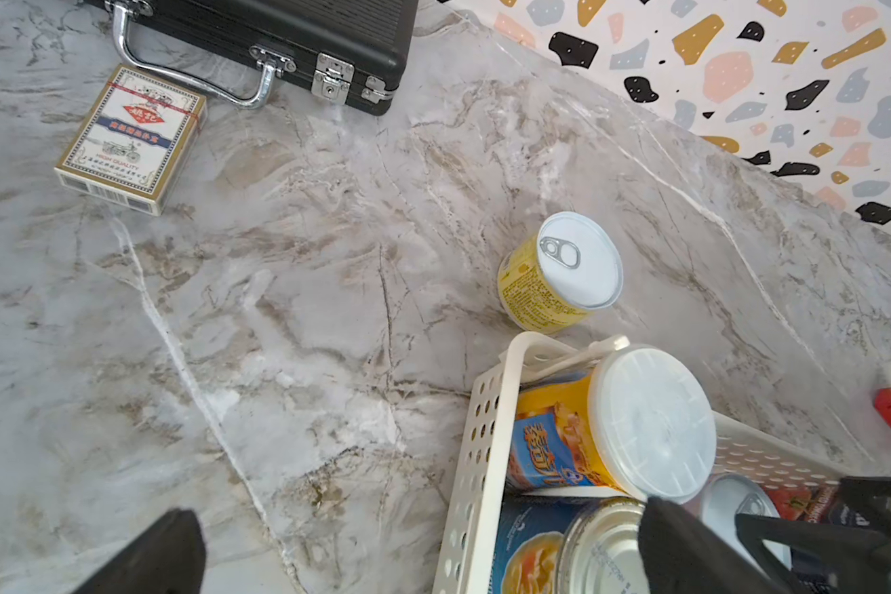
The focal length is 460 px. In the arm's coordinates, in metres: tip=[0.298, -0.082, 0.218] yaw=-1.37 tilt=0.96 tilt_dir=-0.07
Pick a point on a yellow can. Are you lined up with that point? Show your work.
Yellow can: pixel (563, 274)
Going straight down, the gripper lands at: (297, 512)
Error right in the image ~ 0.163 m
Error up in the image ~ 0.143 m
Image right, in the arm's axes = (cos(yaw), sin(yaw)) = (cos(-1.37), sin(-1.37)) = (0.199, -0.980)
Image up, in the arm's axes = (-sin(yaw), cos(yaw)) = (0.980, 0.199)
Move = error right * image right + error up * image up = 0.163 * (0.199, -0.980) + 0.143 * (0.980, 0.199) = (0.173, -0.131) m
Goal = tip + move = (0.298, -0.082) + (0.173, -0.131) = (0.471, -0.213) m
Length of the move = sqrt(0.173**2 + (-0.131)**2) = 0.217 m
Lined up (within 0.02 m)? 0.217 >= 0.02, so no
